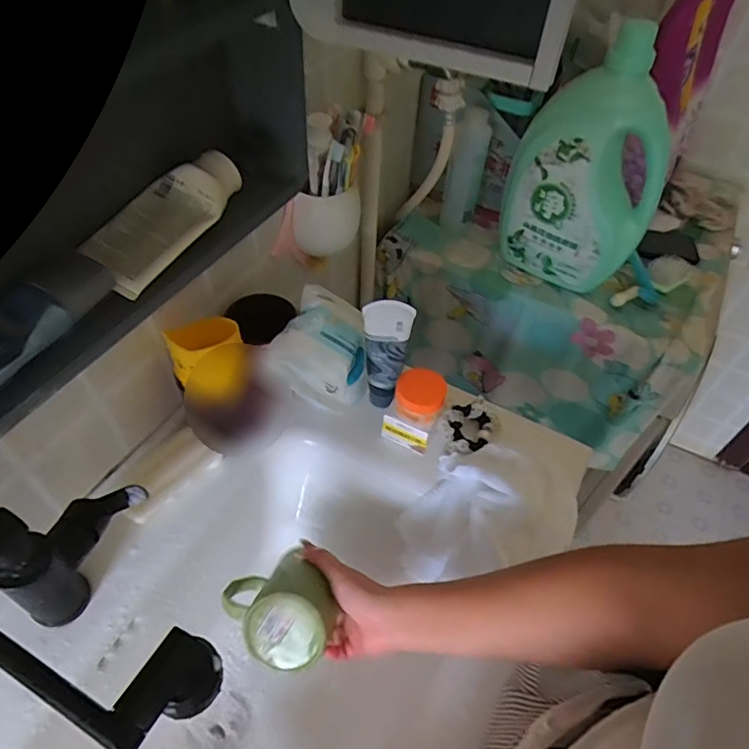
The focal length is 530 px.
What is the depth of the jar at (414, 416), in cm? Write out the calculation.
Edge pixels: (429, 369), (398, 444)
True span ≈ 9.7 cm
Span in the image = √((429 − 398)² + (444 − 369)²) = 81 px
Distance from the camera = focal length × true span / span in the image = 530 × 9.7 / 81 = 63.5 cm
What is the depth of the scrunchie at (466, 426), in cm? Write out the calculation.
Edge pixels: (440, 424), (498, 424)
True span ≈ 7.3 cm
Span in the image = 498 − 440 = 58 px
Distance from the camera = focal length × true span / span in the image = 530 × 7.3 / 58 = 66.7 cm
